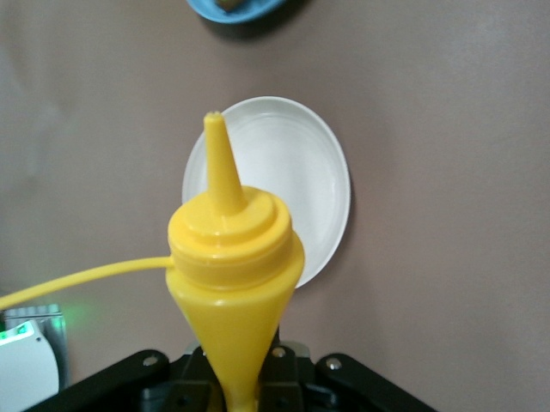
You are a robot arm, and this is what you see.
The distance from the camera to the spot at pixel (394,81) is 11.4 in.
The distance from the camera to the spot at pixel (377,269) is 11.9 in.
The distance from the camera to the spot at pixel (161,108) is 16.9 in.
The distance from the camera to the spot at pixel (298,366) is 4.5 in.
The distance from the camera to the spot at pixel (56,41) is 21.2 in.
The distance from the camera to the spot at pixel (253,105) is 13.3 in.
